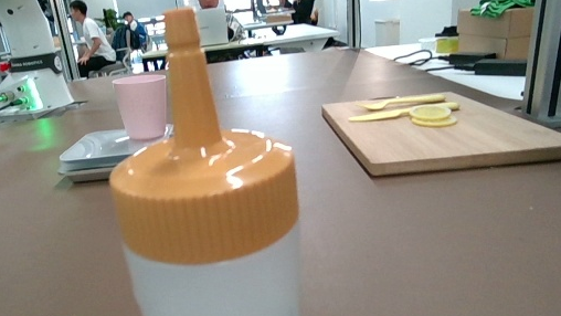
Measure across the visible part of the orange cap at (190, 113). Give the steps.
Physical size: about 6.3 cm
Endpoints: (171, 10), (218, 260)
Size in the image = sqrt((218 - 171)^2 + (260 - 10)^2) = 254 px
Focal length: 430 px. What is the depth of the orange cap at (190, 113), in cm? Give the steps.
Distance = focal length * physical size / size in the image = 430 * 6.3 / 254 = 10.7 cm
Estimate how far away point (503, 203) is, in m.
0.40
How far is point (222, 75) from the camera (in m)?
1.40
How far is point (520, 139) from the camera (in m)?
0.51
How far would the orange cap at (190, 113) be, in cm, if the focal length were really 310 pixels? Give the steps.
Distance = focal length * physical size / size in the image = 310 * 6.3 / 254 = 7.7 cm
